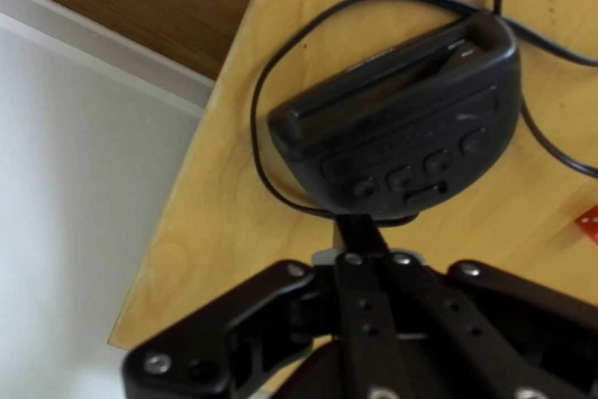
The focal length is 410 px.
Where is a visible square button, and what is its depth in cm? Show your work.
Position in the image: (438, 161)
Edge pixels: (425, 168), (450, 156)
Apparent size = sqrt((450 - 425)^2 + (168 - 156)^2) = 28 px
True size ≈ 1.1 cm
Distance from the camera = focal length * true size / apparent size = 410 * 1.1 / 28 = 16.1 cm
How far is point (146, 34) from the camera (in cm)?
90.6
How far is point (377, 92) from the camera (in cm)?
16.6
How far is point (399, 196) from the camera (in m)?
0.18
